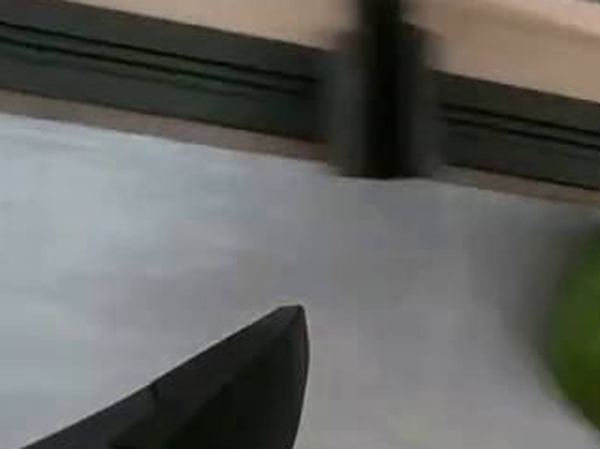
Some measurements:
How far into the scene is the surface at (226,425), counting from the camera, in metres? 0.077 metres
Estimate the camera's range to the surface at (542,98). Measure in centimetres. 13.4 centimetres
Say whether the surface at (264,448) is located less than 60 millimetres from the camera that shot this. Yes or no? no
